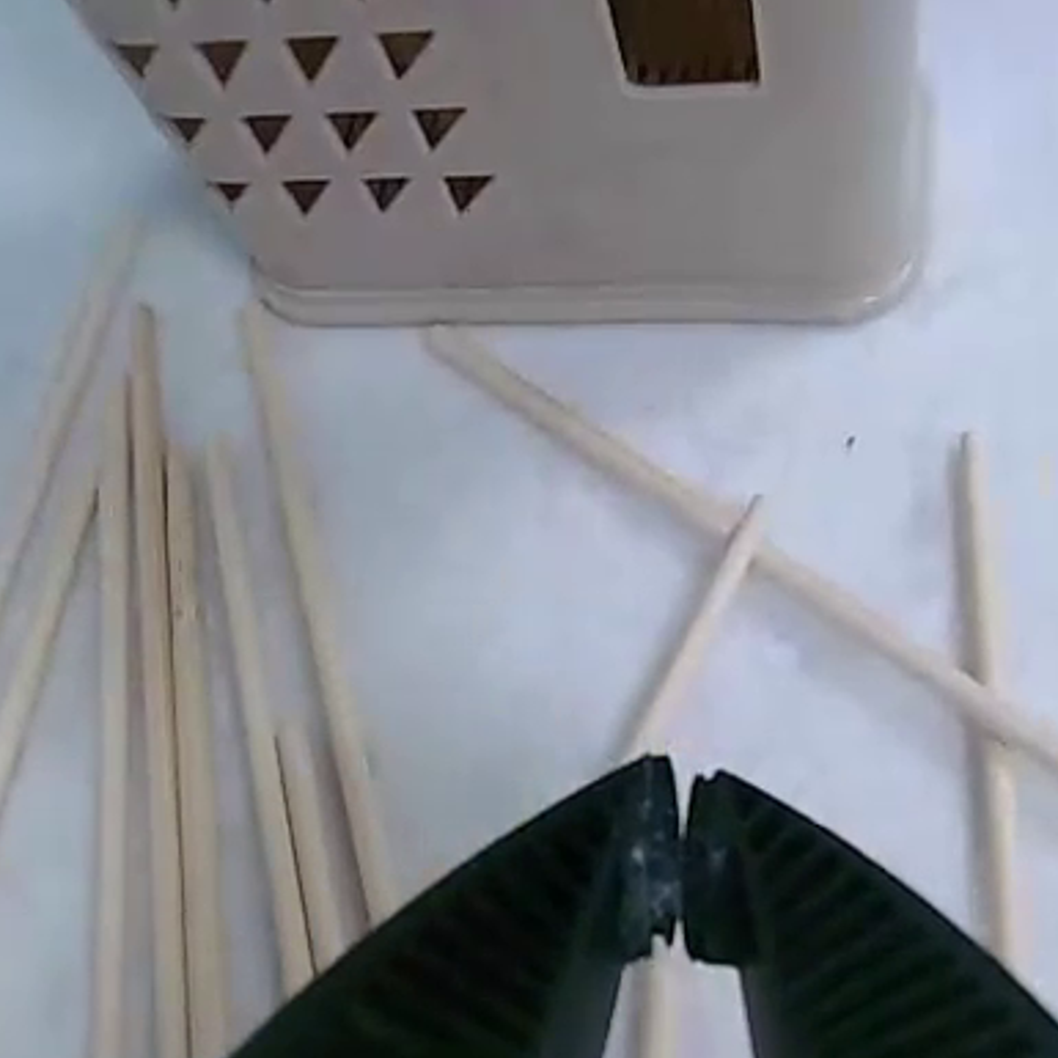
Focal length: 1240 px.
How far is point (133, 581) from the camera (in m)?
0.259
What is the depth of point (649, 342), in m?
0.262
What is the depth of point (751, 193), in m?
0.231
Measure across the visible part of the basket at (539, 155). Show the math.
True span: about 15.1 cm
Edges: (185, 156), (930, 156)
Span in the image = 930 - 185 = 745 px
